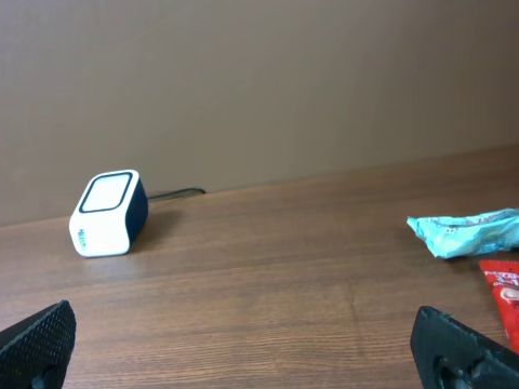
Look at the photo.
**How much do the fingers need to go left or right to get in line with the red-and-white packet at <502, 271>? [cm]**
right 24.4 cm

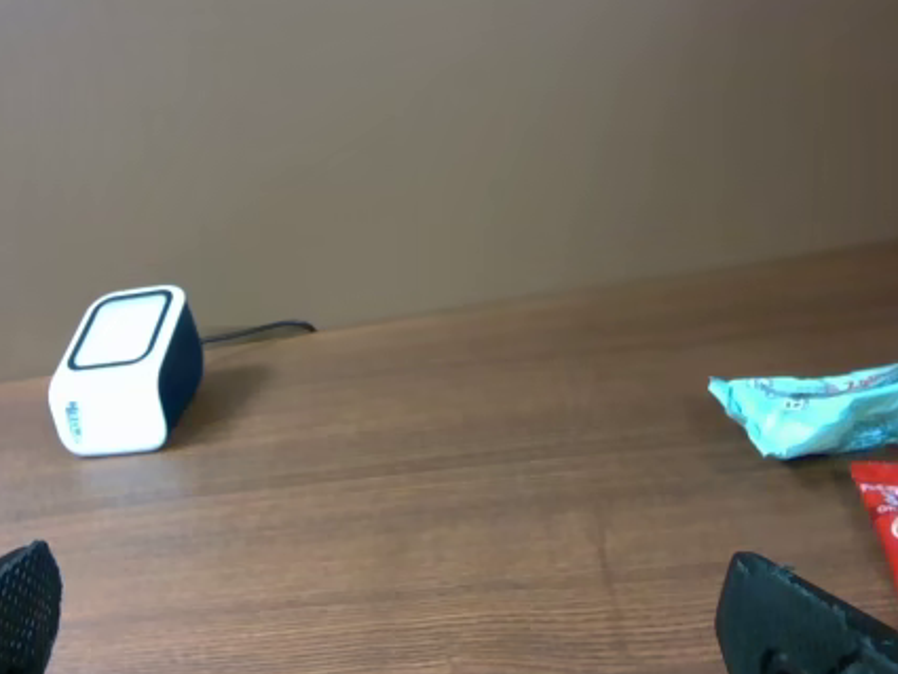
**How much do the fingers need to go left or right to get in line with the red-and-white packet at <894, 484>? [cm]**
right 24.4 cm

